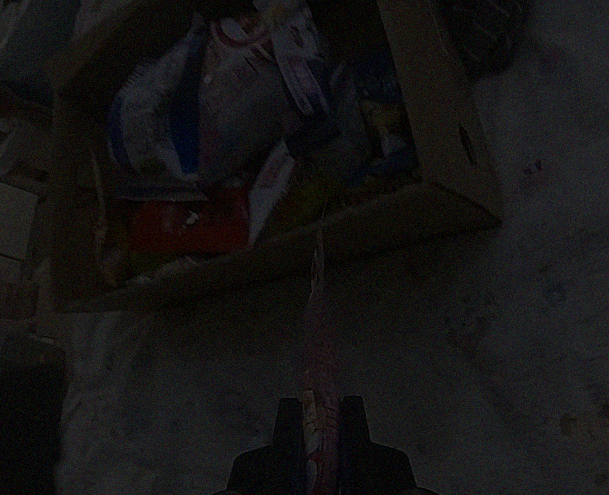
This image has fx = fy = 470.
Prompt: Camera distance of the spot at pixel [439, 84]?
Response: 0.178 m.

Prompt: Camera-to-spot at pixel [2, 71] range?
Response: 0.522 m.

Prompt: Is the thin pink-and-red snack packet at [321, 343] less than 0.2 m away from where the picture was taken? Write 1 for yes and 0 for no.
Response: 1

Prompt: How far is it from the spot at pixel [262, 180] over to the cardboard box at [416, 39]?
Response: 0.094 m.

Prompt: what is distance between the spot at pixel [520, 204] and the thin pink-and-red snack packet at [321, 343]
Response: 0.131 m.

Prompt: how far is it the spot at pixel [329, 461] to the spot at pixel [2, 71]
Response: 0.674 m.

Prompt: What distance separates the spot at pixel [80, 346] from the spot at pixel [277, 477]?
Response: 0.485 m.

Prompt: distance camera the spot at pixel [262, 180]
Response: 0.216 m.

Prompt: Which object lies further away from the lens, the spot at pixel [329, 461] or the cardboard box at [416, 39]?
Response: The cardboard box at [416, 39].

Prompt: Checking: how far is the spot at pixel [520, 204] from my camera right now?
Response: 0.201 m.

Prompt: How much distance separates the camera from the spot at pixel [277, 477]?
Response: 0.080 m.

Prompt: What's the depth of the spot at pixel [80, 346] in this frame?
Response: 0.488 m.

